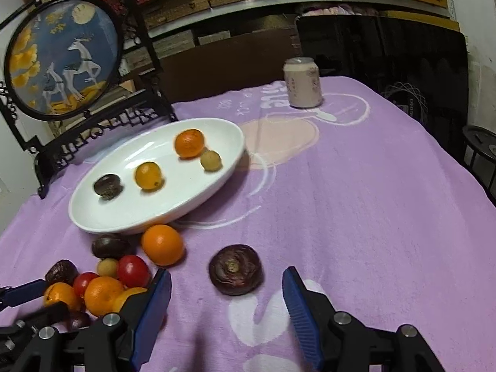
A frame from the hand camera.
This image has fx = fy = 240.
**To centre the red tomato seen at (133, 272) in view, should the wrist camera pan left or right?**
left

**Measuring horizontal pixel position from the image's left edge, is the dark fruit seen at (234, 269) farther from that edge than the red tomato seen at (133, 272)?**
yes

